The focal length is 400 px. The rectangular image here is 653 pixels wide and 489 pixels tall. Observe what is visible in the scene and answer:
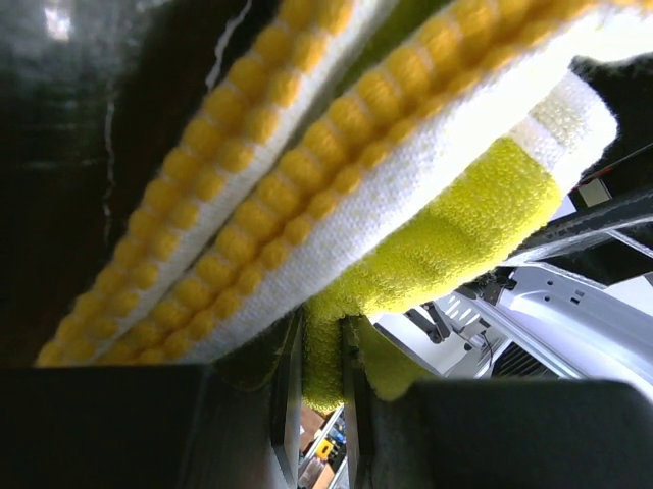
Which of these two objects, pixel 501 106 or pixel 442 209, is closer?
pixel 501 106

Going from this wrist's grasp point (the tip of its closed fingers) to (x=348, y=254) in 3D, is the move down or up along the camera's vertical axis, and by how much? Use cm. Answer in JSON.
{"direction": "up", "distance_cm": 1.8}

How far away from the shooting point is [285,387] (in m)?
0.083

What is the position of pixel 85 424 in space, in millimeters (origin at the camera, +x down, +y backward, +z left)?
(15, -34, 21)

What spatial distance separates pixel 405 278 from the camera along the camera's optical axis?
0.114m

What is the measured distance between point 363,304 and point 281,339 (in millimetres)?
29

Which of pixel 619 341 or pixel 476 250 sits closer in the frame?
pixel 476 250

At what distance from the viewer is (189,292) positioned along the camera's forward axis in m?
0.082

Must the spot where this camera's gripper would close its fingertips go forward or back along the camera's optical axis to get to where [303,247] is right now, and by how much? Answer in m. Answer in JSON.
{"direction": "back", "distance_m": 0.069}

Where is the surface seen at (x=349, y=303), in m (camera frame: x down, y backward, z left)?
(0.017, -0.120, -0.006)

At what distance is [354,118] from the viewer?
2.88 inches

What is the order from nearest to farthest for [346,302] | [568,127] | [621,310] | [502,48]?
[502,48] < [568,127] < [346,302] < [621,310]

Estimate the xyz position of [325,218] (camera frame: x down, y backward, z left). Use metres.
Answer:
(-0.006, -0.078, 0.000)

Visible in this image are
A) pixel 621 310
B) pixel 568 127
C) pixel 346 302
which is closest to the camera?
pixel 568 127

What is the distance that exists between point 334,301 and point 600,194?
5.27 inches

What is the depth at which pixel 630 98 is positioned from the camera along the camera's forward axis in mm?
152

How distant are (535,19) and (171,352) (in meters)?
0.092

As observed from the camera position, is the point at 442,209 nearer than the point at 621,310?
Yes

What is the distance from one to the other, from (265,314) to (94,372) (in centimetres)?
5.2

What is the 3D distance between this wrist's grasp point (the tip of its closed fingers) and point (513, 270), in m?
0.372

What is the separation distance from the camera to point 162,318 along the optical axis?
8.3cm

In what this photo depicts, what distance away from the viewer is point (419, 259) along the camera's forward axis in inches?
4.37

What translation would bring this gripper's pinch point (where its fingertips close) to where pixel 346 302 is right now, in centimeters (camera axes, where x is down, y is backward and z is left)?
(-0.3, 2.9, -0.7)

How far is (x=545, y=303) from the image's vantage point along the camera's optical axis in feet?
1.454

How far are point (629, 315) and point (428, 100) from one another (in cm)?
45.4

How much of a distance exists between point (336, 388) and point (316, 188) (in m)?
0.071

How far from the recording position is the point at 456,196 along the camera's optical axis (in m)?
0.101
